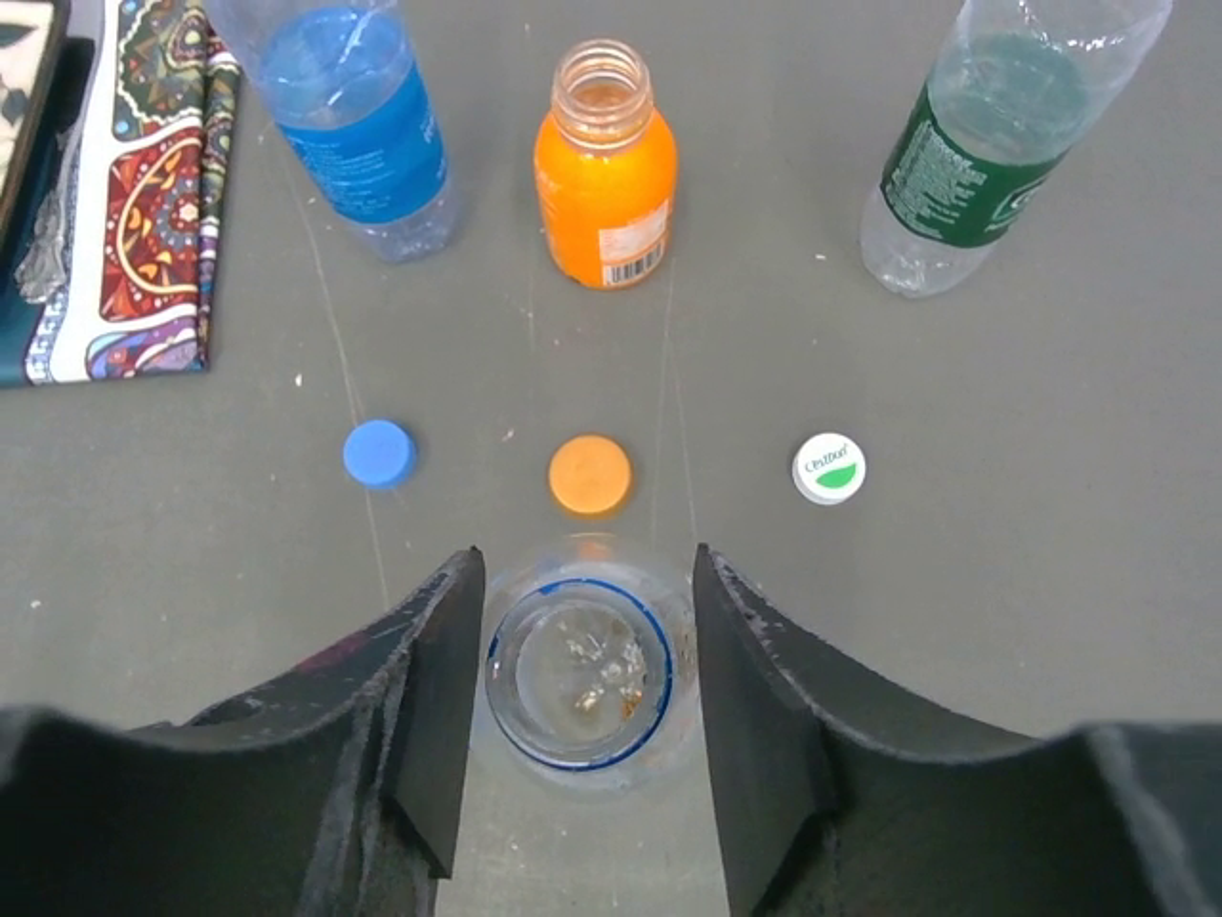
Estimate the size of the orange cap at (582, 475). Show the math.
True size: about 3.9 cm
Opposite edges: (548, 475), (631, 475)
Size in pixels = 631 - 548 = 83 px
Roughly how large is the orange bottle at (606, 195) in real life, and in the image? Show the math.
True size: about 11.7 cm
Opposite edges: (606, 41), (606, 289)
Size in pixels = 289 - 41 = 248 px
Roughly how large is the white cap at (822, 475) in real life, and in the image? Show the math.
True size: about 3.5 cm
Opposite edges: (803, 494), (855, 443)
Size in pixels = sqrt((855 - 803)^2 + (494 - 443)^2) = 73 px
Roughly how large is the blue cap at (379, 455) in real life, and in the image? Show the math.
True size: about 3.5 cm
Opposite edges: (354, 430), (404, 480)
Size in pixels = sqrt((404 - 354)^2 + (480 - 430)^2) = 71 px
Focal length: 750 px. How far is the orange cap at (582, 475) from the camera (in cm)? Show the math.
Distance = focal length * true size / size in pixels = 750 * 3.9 / 83 = 35.2 cm
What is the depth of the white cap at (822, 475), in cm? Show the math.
Distance = focal length * true size / size in pixels = 750 * 3.5 / 73 = 36.0 cm
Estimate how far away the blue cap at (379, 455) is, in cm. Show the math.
Distance = focal length * true size / size in pixels = 750 * 3.5 / 71 = 37.0 cm
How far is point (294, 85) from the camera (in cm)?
27.7
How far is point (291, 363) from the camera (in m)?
0.383
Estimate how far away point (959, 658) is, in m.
0.335
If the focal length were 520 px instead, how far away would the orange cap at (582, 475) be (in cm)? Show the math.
Distance = focal length * true size / size in pixels = 520 * 3.9 / 83 = 24.4 cm
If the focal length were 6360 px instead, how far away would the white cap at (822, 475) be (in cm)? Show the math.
Distance = focal length * true size / size in pixels = 6360 * 3.5 / 73 = 304.9 cm
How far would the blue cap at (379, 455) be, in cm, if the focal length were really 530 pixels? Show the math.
Distance = focal length * true size / size in pixels = 530 * 3.5 / 71 = 26.1 cm
